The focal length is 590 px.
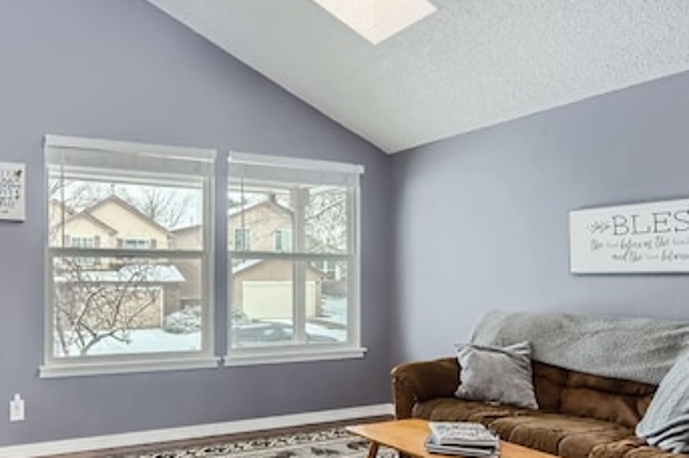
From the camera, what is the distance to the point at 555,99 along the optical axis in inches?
160

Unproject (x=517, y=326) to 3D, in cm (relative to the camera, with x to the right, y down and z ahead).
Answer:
(103, 62, 390)

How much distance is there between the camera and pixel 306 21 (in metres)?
3.89

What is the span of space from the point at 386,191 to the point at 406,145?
1.38 ft

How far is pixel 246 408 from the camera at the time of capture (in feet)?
13.8

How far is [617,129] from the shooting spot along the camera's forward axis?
3828mm

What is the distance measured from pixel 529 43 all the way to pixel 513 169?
0.94 meters

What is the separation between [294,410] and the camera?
4.44m

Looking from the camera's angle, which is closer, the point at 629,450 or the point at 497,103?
the point at 629,450

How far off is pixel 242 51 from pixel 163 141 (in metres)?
0.88

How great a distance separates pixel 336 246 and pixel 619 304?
2.02 m

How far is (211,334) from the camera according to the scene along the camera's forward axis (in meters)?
4.11

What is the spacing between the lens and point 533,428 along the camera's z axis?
9.76 ft

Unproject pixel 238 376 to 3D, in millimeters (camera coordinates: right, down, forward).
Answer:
(-788, 1090, 4188)

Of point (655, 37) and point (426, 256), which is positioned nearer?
point (655, 37)

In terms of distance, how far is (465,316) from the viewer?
458 cm

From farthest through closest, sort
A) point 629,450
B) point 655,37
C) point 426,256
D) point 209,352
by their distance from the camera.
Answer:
1. point 426,256
2. point 209,352
3. point 655,37
4. point 629,450

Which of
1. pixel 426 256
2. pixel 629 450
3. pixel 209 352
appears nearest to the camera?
pixel 629 450

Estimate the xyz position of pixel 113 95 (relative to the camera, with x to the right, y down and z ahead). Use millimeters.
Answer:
(-1549, -892, 3821)

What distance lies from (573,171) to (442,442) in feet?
7.05

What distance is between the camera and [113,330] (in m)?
3.71

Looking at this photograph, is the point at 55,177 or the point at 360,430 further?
the point at 55,177

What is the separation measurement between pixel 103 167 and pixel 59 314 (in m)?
1.01
